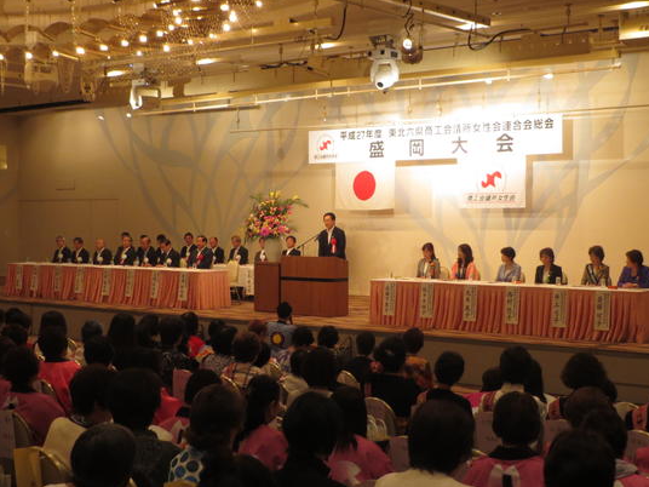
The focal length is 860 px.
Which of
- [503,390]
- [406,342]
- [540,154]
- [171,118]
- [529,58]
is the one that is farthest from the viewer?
[171,118]

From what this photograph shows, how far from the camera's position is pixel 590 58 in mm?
9755

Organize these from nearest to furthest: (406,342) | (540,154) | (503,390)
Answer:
(503,390) → (406,342) → (540,154)

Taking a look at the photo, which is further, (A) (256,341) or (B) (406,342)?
(B) (406,342)

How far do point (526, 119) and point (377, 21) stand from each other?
253 cm

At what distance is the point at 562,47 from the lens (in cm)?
955

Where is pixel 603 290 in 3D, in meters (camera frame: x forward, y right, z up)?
(8.61, 2.81, -0.47)

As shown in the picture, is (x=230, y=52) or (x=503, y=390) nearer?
(x=503, y=390)

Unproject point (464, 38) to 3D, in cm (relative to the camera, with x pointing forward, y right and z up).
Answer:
(1208, 197, 289)

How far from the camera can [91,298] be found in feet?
42.6

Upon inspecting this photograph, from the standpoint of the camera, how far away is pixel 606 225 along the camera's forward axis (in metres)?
11.8

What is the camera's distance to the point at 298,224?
14834 mm

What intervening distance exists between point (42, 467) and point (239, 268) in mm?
10506

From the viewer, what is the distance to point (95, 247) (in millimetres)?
18459

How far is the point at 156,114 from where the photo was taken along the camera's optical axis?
15.7 meters

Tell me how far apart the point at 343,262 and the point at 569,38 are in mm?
3795

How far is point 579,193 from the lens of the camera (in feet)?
39.3

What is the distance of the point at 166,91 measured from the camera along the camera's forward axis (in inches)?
611

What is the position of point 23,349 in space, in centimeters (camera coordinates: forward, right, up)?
(418, -144, -51)

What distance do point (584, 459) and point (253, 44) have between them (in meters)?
9.77

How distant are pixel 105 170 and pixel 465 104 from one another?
27.8 feet

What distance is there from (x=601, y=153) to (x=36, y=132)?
13.2 metres

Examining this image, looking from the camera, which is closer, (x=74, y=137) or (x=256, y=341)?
(x=256, y=341)
